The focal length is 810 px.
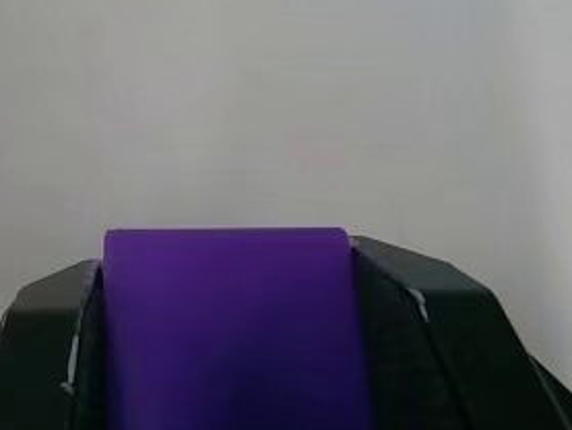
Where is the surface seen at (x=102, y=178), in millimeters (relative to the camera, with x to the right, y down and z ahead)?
(-30, -6, 129)

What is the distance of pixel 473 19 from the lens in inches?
5.83

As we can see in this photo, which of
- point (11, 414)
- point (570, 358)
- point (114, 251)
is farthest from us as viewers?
point (570, 358)

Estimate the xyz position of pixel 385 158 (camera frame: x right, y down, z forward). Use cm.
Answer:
(1.5, -0.9, 13.3)

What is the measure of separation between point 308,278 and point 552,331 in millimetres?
45

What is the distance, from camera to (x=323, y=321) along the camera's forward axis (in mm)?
89

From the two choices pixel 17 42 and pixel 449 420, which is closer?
pixel 449 420

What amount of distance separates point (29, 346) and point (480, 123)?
0.297ft

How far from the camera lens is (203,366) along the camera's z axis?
0.279 ft

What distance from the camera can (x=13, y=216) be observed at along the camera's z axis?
125mm

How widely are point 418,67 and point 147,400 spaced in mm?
83

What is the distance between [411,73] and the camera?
0.465 feet

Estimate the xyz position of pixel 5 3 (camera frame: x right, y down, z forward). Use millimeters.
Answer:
(-54, -41, 149)

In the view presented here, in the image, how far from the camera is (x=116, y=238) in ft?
0.30

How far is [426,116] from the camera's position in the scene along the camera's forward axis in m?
0.14

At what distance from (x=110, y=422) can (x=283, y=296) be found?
0.076ft

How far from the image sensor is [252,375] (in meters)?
0.09

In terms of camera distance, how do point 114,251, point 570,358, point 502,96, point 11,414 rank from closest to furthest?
1. point 11,414
2. point 114,251
3. point 570,358
4. point 502,96

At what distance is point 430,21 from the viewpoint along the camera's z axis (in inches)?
5.82

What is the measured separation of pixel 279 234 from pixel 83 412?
3.4 centimetres

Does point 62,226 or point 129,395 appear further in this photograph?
point 62,226

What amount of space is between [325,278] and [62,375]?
3.5cm

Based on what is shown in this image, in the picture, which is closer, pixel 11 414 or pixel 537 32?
pixel 11 414
